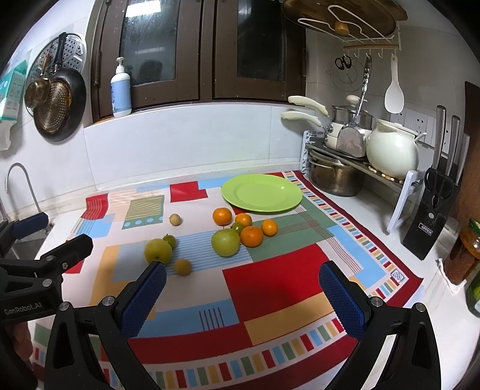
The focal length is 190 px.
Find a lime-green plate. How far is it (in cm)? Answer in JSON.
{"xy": [252, 193], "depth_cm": 51.6}
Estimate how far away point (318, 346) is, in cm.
17.2
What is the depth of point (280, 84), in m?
0.56
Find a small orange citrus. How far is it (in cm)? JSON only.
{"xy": [252, 235], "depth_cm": 32.8}
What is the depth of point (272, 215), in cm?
43.0
